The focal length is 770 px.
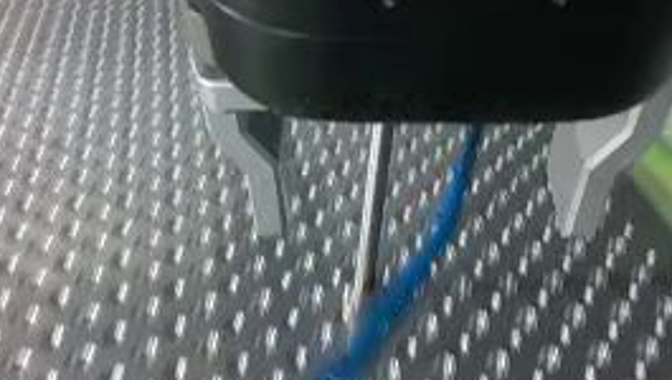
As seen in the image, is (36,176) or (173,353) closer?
(173,353)

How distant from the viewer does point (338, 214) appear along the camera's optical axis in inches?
13.44

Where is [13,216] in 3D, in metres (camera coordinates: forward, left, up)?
(0.322, 0.131, -0.011)

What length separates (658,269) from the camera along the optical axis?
32.6 centimetres

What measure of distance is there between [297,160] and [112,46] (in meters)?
0.164

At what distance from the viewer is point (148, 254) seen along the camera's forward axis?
1.010ft

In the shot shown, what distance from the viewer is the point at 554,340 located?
28.4cm

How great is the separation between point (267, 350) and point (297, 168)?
121mm

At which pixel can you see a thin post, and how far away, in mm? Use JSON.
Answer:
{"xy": [374, 193], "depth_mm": 270}

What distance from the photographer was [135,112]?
1.322 feet

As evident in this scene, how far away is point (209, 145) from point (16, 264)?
0.371 ft

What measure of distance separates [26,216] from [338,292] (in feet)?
0.436

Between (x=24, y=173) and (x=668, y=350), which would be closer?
(x=668, y=350)

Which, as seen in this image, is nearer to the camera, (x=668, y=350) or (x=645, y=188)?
(x=668, y=350)

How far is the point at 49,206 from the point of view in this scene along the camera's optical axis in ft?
1.080

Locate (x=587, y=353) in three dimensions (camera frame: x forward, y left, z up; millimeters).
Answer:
(281, -92, -60)

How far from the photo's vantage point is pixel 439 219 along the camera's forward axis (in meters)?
0.341

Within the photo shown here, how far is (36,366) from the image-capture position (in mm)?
257
